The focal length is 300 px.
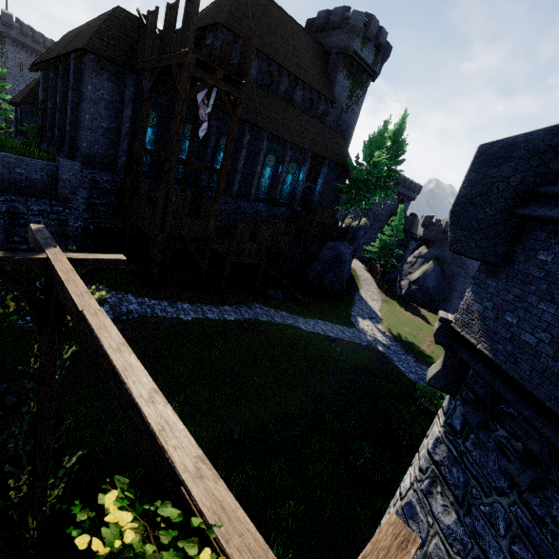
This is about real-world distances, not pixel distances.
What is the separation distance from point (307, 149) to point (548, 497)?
1149 inches

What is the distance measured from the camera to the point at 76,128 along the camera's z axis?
716 inches

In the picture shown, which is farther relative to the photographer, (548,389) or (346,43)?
(346,43)

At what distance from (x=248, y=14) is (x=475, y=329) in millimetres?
30236

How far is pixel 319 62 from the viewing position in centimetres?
3224

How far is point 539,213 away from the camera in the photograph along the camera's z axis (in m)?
4.30

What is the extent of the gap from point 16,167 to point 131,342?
1119cm

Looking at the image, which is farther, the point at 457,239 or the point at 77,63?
the point at 77,63

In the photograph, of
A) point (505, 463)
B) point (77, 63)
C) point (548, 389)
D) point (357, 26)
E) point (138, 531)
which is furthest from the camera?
point (357, 26)

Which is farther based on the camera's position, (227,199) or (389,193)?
(389,193)

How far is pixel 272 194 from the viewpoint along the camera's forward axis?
28929mm

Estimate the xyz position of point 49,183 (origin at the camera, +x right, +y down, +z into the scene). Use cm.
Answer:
(-1251, -524, 1625)

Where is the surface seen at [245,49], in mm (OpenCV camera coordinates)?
(-1721, -11446, 15067)

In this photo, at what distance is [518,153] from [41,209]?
65.3 feet

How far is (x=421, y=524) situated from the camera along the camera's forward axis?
5921mm

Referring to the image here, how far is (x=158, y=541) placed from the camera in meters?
8.46

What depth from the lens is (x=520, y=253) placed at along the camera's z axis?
4696 mm

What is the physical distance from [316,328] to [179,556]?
21395 mm

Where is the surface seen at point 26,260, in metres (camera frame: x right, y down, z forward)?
(-4.20, -0.32, 4.94)

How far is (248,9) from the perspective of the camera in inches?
975

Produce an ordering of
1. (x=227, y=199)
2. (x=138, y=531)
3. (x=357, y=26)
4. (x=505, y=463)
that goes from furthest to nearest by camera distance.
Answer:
(x=357, y=26)
(x=227, y=199)
(x=505, y=463)
(x=138, y=531)

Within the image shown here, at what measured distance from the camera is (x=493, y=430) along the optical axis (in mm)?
4931

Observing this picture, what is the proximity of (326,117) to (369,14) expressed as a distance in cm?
1062
